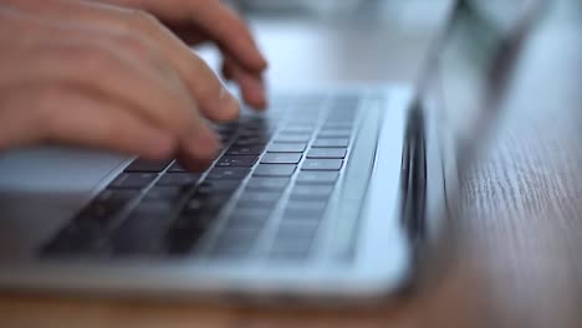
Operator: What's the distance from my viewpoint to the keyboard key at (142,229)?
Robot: 41.6 cm
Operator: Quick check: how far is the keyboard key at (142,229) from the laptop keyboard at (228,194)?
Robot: 4.6 cm
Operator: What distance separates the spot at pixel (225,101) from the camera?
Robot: 48.3 cm
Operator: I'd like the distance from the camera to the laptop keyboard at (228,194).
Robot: 45.0 cm
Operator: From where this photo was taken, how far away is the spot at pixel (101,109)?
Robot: 41.7 cm
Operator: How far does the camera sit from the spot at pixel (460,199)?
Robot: 46.5 cm
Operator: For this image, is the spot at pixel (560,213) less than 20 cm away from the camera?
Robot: no
